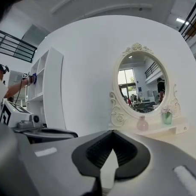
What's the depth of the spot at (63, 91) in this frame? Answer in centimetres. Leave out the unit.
83.6
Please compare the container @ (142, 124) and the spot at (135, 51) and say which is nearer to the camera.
container @ (142, 124)
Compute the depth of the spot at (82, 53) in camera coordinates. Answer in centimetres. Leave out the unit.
73.0
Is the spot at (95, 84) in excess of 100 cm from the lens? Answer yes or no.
No
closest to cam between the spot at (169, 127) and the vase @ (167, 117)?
spot at (169, 127)
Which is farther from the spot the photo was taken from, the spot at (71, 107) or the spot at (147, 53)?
spot at (71, 107)
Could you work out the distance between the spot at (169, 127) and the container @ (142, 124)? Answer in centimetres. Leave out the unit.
21.6
